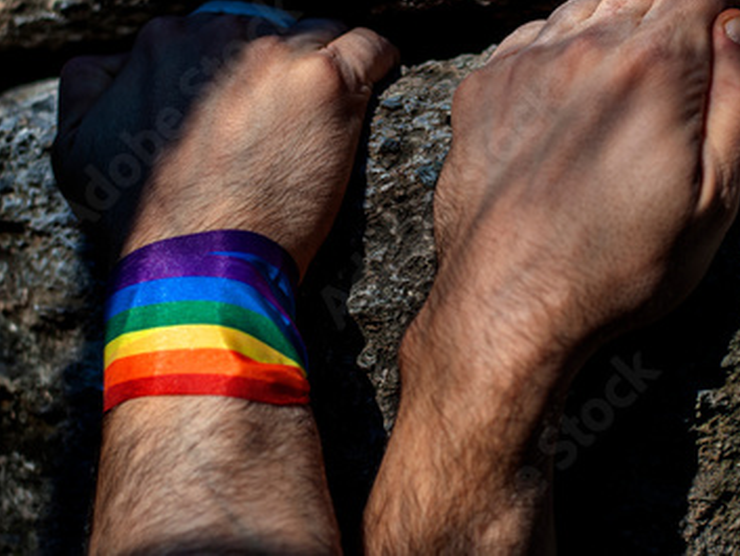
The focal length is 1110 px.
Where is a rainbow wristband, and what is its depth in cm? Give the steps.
Pixel: (204, 322)
Edge pixels: (105, 326), (292, 319)
Span in the image = √((292 - 105)² + (326 - 319)²) = 187 px
Actual span ≈ 6.3 cm
Distance from the camera = focal length × actual span / span in the image = 1110 × 6.3 / 187 = 37.4 cm
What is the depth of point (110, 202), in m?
0.419
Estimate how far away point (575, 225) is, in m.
0.341
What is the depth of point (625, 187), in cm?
33.6
